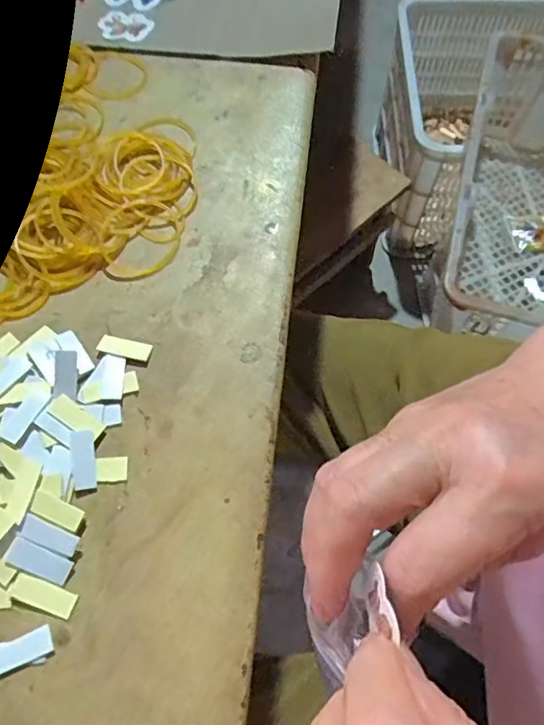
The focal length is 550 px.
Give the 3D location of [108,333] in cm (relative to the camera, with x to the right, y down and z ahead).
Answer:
(-8.9, -1.6, 29.9)

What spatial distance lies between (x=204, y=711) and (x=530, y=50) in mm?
809

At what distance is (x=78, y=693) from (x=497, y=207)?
32.01 inches

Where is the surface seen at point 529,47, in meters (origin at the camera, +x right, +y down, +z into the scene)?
(0.335, -0.409, 0.697)

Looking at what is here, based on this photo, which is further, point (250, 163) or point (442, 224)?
point (442, 224)

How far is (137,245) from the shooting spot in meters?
0.32

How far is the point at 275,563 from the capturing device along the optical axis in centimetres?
92.7

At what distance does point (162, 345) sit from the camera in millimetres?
296

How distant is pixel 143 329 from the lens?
30.0cm

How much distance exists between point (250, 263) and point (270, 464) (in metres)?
0.12

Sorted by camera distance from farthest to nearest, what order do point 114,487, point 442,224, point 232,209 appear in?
point 442,224, point 232,209, point 114,487

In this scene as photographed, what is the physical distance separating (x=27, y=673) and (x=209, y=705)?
3.04 inches

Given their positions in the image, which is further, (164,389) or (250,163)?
(250,163)

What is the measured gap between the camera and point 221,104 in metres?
0.36

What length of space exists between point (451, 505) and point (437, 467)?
0.042 ft

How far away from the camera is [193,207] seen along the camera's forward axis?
331 millimetres

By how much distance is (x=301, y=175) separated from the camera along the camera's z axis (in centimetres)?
34.4

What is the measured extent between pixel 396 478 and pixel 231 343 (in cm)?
13.7

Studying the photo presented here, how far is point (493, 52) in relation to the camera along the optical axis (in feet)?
2.44

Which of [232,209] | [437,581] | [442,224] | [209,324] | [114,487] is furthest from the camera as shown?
[442,224]

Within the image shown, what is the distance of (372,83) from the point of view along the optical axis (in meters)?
1.17

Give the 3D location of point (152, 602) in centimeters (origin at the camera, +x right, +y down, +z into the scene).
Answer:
(-5.2, 10.5, 24.6)

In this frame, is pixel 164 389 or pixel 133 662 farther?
pixel 164 389
